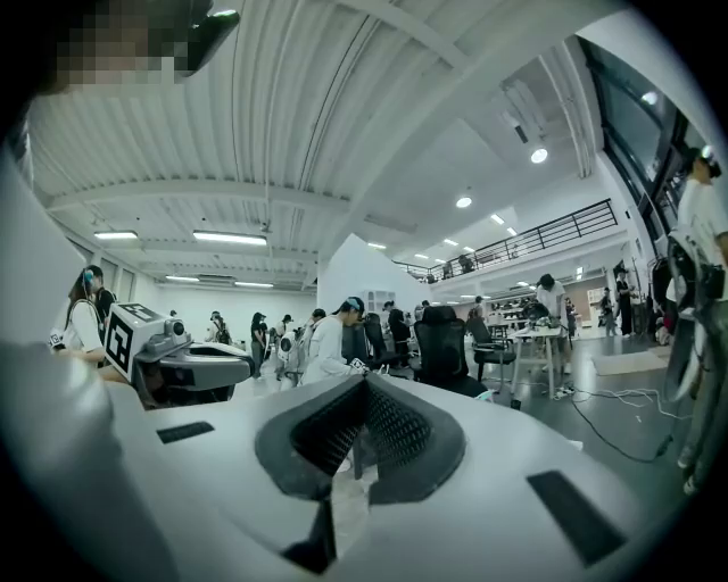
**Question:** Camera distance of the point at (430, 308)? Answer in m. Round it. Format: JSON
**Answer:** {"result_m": 1.7}

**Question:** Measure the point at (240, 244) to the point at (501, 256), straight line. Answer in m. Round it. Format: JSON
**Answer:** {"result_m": 7.3}

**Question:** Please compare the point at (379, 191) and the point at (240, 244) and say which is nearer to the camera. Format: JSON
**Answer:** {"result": "point at (379, 191)"}

